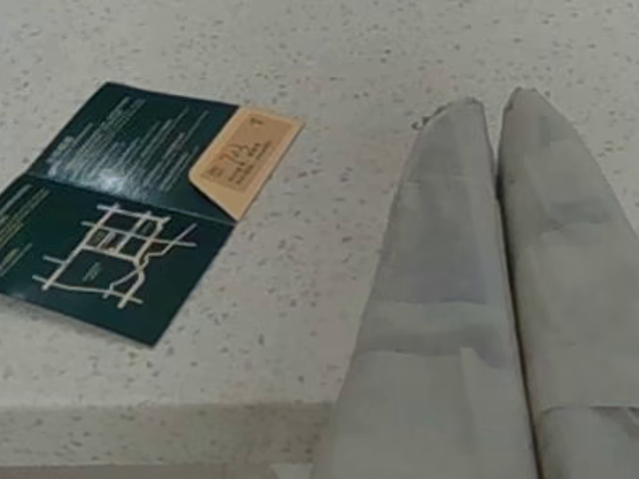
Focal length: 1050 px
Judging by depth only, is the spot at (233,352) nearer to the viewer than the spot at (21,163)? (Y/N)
Y.
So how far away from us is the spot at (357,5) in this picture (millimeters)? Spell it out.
Five hundred fifteen millimetres.
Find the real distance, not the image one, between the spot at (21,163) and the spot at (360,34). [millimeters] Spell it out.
One hundred sixty-seven millimetres.
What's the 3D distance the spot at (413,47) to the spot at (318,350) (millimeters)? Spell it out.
One hundred eighty-two millimetres.
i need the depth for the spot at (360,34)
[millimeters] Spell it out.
Four hundred ninety-nine millimetres.
